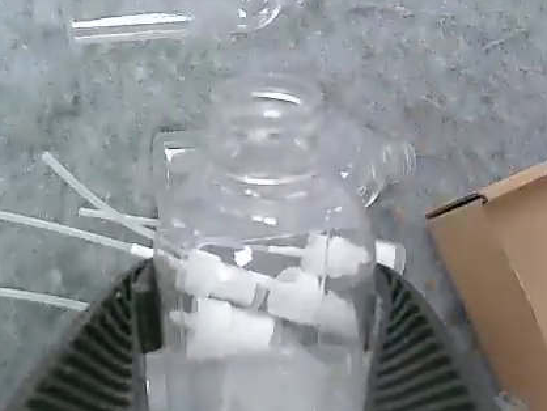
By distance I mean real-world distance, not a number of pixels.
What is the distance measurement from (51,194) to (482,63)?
22.4cm

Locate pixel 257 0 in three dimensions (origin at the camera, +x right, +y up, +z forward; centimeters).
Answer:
(-0.8, 10.3, 29.4)

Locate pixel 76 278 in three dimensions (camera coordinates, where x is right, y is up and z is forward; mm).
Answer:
(-82, -30, 250)

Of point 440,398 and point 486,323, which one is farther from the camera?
point 486,323

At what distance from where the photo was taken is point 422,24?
0.307 m

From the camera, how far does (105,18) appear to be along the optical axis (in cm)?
27.8

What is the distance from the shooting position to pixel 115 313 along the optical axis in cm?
11.3

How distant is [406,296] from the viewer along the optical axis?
0.389 ft

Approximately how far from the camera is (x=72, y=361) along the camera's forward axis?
0.325ft

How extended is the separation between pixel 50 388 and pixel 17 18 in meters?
0.227

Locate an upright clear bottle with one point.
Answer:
(259,212)

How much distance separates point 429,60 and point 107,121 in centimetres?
16.4

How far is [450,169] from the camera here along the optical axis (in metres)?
0.293

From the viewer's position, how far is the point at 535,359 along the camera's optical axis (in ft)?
0.820

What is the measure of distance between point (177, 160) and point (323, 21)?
0.105 metres

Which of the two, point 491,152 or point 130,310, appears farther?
point 491,152

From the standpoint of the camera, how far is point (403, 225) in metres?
0.283
